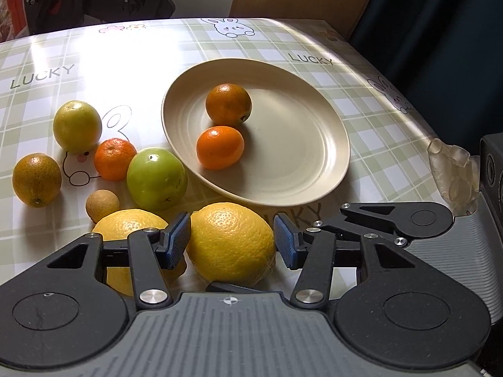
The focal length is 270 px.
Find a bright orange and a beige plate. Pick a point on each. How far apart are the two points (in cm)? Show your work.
Bright orange: pixel (219, 147), depth ~ 20.9 cm
Beige plate: pixel (294, 158), depth ~ 26.0 cm
Offset across the image ~ 7.3 cm
Depth offset = 26.0 - 20.9 = 5.1 cm
Total distance = sqrt(offset across the image**2 + depth offset**2) = sqrt(7.3**2 + 5.1**2) = 8.9 cm
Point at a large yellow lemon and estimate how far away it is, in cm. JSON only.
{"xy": [117, 224], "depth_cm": 13.8}
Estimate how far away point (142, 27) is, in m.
0.364
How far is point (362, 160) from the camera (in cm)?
28.6
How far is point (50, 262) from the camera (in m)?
0.067
